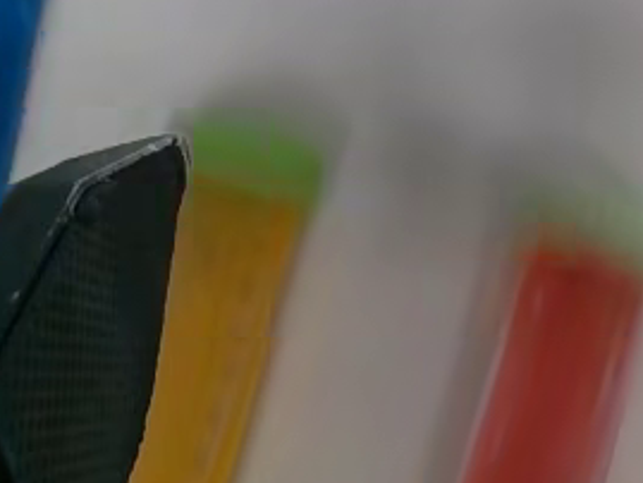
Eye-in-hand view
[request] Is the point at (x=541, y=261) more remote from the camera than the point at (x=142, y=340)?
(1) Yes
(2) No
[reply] (1) Yes
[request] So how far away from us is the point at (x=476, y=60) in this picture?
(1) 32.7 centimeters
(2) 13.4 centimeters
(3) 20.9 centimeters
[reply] (3) 20.9 centimeters
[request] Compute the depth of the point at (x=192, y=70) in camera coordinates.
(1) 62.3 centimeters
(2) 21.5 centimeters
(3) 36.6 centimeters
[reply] (2) 21.5 centimeters
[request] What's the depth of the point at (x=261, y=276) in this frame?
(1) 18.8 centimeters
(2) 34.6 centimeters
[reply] (1) 18.8 centimeters
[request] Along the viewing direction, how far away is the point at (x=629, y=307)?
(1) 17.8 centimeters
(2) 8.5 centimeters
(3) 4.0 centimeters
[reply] (1) 17.8 centimeters
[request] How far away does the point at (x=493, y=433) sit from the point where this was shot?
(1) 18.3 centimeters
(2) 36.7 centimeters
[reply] (1) 18.3 centimeters
